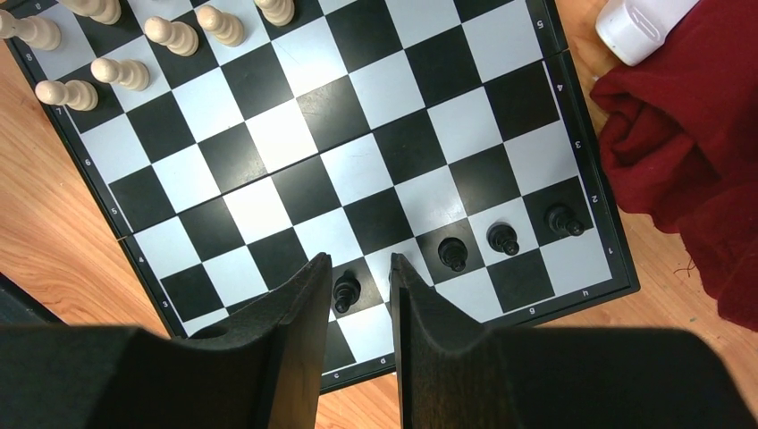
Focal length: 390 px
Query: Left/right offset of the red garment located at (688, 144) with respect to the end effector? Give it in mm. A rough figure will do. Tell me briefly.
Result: Probably 144 millimeters right.
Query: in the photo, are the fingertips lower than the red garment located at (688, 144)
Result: Yes.
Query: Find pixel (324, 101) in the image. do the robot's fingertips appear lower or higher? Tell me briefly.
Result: The robot's fingertips are lower in the image.
